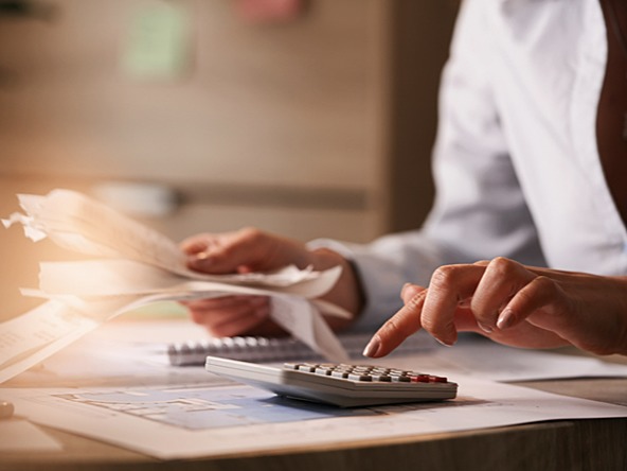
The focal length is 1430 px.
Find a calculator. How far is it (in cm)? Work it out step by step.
Pixel: (337, 382)
Edges: (205, 367), (455, 393)
Size in pixels = sqrt((455 - 205)^2 + (393 - 367)^2) = 251 px
Actual size: about 14.1 cm
Distance from the camera = focal length * actual size / size in pixels = 1430 * 14.1 / 251 = 80.3 cm
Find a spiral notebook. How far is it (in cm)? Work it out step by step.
Pixel: (278, 349)
Edges: (167, 353), (434, 343)
Size in pixels = sqrt((434 - 167)^2 + (353 - 343)^2) = 267 px
Actual size: about 19.5 cm
Distance from the camera = focal length * actual size / size in pixels = 1430 * 19.5 / 267 = 104.4 cm
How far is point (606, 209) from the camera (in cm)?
108.9
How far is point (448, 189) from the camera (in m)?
1.395
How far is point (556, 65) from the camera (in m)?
1.134
